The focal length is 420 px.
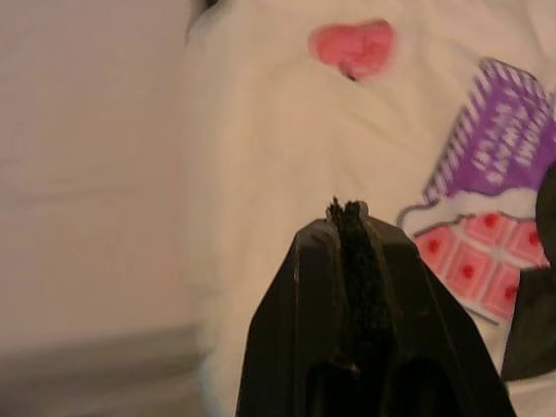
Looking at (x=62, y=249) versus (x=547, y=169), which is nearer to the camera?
(x=547, y=169)

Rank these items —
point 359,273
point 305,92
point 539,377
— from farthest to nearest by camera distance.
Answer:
1. point 305,92
2. point 539,377
3. point 359,273

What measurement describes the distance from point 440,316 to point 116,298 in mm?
336

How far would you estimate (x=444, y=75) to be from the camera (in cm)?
30.6

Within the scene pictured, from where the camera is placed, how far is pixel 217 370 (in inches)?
11.15

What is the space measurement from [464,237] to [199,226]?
17.9 centimetres

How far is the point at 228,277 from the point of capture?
0.277 m

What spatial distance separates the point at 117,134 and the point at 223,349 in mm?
247

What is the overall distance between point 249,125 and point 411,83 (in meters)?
0.128

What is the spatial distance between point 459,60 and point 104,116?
33.8cm

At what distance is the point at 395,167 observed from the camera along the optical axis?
28.1 cm

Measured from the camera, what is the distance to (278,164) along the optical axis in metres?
0.296

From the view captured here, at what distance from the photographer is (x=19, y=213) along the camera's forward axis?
40.4 centimetres

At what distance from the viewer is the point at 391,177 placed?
27.9 centimetres

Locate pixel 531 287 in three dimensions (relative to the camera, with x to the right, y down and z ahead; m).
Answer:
(0.156, 0.049, 0.250)

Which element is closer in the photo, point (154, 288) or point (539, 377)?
point (539, 377)

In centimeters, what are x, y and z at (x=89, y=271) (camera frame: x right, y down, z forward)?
(-16.2, 5.4, 36.9)

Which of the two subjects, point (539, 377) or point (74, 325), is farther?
point (74, 325)

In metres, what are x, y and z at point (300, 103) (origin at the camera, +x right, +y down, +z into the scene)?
(0.017, -0.081, 0.318)

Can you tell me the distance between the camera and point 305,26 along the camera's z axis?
1.169 feet

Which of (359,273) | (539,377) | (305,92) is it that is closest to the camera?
(359,273)

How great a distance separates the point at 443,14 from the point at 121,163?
12.46 inches

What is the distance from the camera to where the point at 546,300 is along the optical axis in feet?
0.816
